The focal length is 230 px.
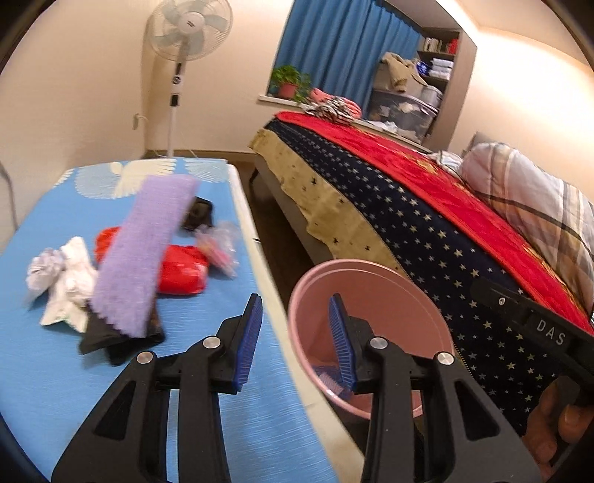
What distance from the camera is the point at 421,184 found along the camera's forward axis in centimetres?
38.5

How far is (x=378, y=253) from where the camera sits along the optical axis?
416mm

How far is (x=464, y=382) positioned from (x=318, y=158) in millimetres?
626

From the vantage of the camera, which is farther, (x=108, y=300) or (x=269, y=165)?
(x=269, y=165)

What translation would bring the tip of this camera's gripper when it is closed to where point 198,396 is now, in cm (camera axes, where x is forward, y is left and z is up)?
(-8.0, 2.8, -0.9)

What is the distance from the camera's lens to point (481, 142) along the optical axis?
60.90 inches

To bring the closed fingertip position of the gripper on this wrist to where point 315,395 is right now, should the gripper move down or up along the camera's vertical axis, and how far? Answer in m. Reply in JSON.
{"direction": "down", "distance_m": 0.100}

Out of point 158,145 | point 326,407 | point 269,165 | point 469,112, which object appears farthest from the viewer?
point 469,112

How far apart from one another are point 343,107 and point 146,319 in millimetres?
1032

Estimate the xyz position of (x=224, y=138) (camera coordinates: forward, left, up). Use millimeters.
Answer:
(1385, 497, 712)

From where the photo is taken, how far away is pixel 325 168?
22.56 inches

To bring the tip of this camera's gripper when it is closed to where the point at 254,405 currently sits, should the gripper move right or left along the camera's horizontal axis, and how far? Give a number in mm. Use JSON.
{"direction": "left", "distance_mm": 33}

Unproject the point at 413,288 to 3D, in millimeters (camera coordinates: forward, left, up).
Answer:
(339, -193, -76)

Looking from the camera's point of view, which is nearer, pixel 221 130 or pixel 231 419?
pixel 231 419

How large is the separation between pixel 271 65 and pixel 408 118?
1432 millimetres

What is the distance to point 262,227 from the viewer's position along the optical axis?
1024 mm

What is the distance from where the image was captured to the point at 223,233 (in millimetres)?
272

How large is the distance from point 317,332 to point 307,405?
0.281m

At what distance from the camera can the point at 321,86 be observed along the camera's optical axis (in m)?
1.900

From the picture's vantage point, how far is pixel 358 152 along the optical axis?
0.495m

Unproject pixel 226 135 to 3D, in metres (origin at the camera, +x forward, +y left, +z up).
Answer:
(1.379, 0.481, 0.730)

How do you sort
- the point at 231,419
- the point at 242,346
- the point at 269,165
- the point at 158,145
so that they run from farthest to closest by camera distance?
the point at 158,145
the point at 269,165
the point at 231,419
the point at 242,346

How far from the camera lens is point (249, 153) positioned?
1.523 m

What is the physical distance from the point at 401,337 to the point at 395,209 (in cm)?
22.6

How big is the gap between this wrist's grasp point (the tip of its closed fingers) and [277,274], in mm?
695

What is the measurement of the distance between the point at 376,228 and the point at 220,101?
4.424 ft

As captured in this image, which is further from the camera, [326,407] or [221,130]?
[221,130]
